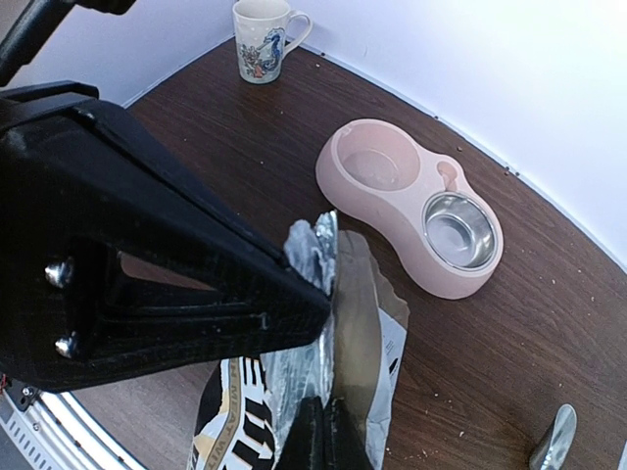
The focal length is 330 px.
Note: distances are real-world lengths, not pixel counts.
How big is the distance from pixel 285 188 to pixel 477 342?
1.120ft

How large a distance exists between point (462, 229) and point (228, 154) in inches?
14.22

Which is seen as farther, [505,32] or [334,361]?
[505,32]

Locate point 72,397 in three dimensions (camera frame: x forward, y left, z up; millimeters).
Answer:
(294, 299, -200)

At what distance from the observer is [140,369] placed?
0.07 metres

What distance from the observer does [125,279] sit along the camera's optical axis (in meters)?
0.09

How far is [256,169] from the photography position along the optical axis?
0.47m

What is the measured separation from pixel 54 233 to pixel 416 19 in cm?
61.2

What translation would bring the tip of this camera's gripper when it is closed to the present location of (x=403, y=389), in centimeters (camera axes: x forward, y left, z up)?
(27.0, -10.0, -13.4)

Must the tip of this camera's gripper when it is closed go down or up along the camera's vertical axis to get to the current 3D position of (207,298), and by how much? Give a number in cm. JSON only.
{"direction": "up", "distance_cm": 3.7}

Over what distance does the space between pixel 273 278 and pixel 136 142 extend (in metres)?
0.04

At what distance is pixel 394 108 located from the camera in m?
0.57

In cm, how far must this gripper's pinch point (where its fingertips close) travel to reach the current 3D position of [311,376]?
1.4

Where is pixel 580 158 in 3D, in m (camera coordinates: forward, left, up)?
(0.464, -0.477, 0.136)

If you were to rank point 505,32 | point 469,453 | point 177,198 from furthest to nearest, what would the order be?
point 505,32
point 469,453
point 177,198

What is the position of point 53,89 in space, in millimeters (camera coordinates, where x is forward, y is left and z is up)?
(70, 78, 42)

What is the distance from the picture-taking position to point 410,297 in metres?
0.42

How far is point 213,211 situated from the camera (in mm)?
72

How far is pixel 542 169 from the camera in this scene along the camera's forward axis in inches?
21.08

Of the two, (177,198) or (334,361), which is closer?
(177,198)

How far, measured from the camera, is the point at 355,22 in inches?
21.60

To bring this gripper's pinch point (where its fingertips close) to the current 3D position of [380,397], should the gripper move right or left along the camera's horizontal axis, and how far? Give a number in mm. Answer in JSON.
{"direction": "right", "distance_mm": 19}

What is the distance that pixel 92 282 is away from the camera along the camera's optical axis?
66 mm

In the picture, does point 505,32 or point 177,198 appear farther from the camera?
point 505,32

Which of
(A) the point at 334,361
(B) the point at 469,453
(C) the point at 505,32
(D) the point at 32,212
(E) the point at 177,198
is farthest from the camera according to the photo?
(C) the point at 505,32

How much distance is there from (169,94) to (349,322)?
57.3cm

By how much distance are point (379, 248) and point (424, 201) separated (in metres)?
0.09
